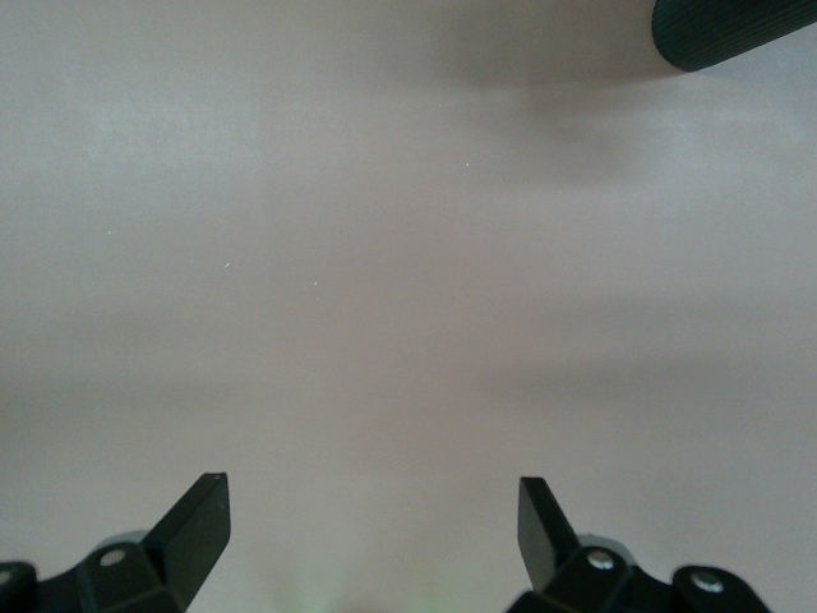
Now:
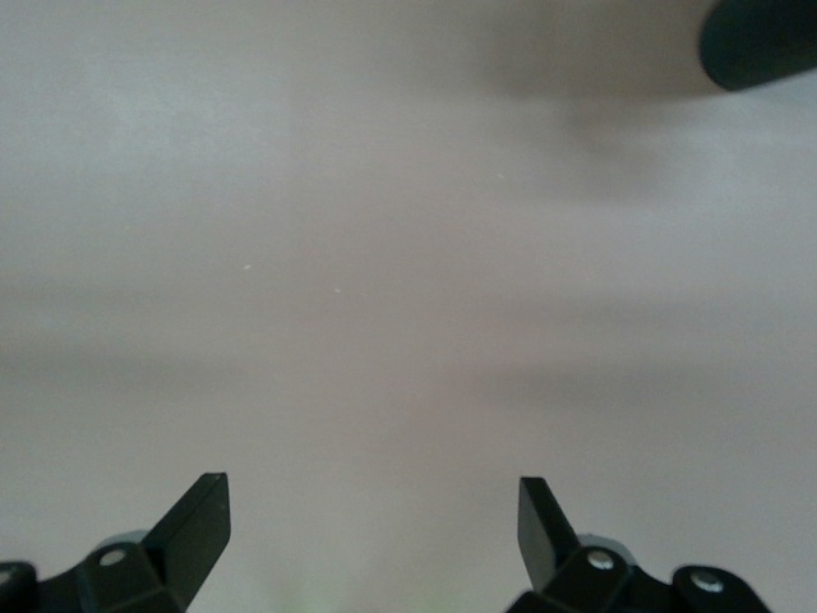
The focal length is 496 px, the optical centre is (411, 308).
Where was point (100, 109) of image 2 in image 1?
[77, 118]
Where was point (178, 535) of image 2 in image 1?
on the gripper
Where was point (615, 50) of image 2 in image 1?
[572, 36]
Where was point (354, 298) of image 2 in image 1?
[332, 290]
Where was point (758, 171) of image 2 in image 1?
[719, 147]
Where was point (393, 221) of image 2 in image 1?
[366, 213]
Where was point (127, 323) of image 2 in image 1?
[114, 325]
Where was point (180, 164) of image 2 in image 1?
[157, 168]
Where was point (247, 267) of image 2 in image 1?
[227, 265]
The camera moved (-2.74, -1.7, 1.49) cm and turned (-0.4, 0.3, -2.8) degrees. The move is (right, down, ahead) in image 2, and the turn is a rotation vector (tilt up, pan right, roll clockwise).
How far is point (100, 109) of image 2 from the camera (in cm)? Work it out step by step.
In image 1: (77, 118)
Lens distortion: small
Without the rotation = (77, 118) rotated by (0.4, -0.3, 2.8) degrees = (82, 97)
Parallax in x = 82 - 100 = -18 px
Pixels from centre = 82 - 411 = -329 px
Depth = (focal length * move right - pixels from centre * move ahead) / parallax = (496 * (-2.74) - (-329) * 1.49) / (-18) = (-1359.04 - (-490.21)) / (-18) = -868.83 / (-18) = 48.3 cm
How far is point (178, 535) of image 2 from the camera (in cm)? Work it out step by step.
In image 1: it moves with the camera, so can't triangulate
Depth by eye ~ 11.6 cm
